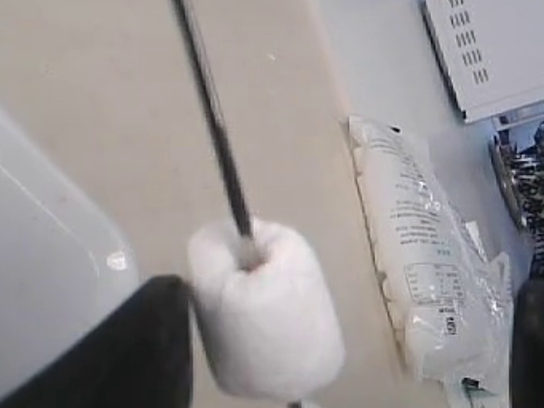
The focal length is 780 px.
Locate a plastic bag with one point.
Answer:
[423, 255]

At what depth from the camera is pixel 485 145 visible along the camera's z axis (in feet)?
6.064

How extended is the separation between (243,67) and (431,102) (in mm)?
781

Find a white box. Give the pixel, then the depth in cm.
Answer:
[501, 34], 146.9 cm

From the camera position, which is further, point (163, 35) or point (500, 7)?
point (500, 7)

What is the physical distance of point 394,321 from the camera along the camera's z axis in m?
0.750

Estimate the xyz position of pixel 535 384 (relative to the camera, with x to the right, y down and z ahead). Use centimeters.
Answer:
(3.5, 2.4, 10.6)

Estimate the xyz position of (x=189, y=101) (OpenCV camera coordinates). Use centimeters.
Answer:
(-5.4, -6.7, 51.5)

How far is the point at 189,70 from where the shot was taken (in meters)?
0.527

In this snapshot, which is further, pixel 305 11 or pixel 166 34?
pixel 305 11

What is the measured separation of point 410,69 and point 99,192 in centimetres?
93.8

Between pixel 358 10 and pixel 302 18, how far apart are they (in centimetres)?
25.0

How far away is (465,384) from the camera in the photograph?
0.930m

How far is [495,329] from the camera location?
815 mm

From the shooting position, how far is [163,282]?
0.116 metres

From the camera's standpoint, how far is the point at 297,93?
71.6 cm

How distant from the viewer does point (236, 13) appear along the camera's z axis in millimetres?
643

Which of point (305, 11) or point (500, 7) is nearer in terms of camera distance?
point (305, 11)

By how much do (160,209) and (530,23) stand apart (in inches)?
47.14
